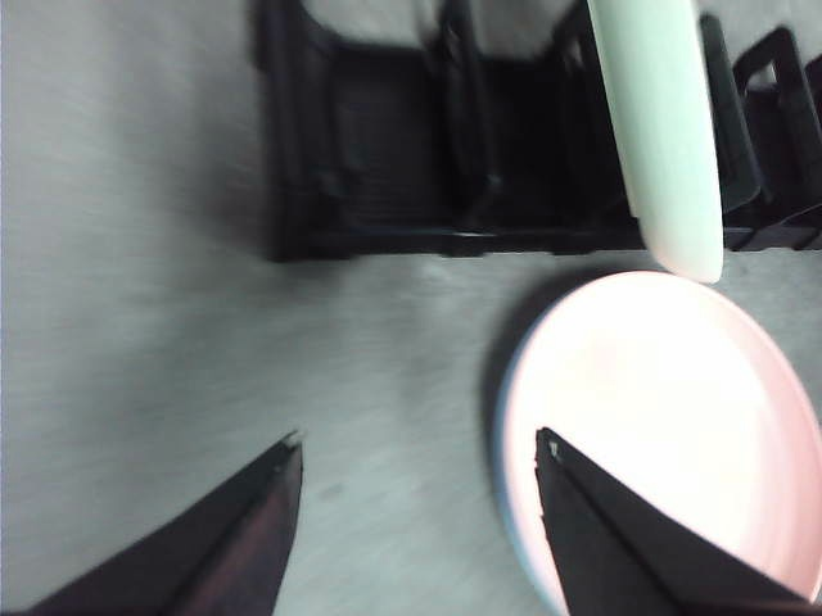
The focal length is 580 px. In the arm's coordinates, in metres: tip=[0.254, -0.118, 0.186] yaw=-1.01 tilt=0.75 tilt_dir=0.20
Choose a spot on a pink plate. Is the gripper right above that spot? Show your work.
Pink plate: pixel (668, 425)
Where the gripper would land: (315, 484)
Error right in the picture: about 0.201 m
Error up in the picture: about 0.033 m
Picture right, in the arm's axes = (cos(yaw), sin(yaw)) = (cos(-1.01), sin(-1.01)) = (0.532, -0.847)
Picture up, in the arm's axes = (-sin(yaw), cos(yaw)) = (0.847, 0.532)
Move = error right * picture right + error up * picture up = 0.201 * (0.532, -0.847) + 0.033 * (0.847, 0.532) = (0.135, -0.153) m
Target = tip + move = (0.254, -0.118) + (0.135, -0.153) = (0.389, -0.271) m
Distance to move = sqrt(0.135^2 + (-0.153)^2) = 0.204 m
Lined up (within 0.02 m)? 0.204 >= 0.02, so no
